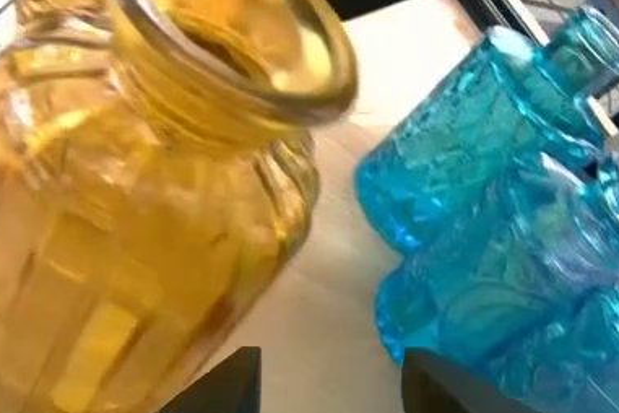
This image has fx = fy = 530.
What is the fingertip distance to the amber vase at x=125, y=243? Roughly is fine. 5cm in a straight line.
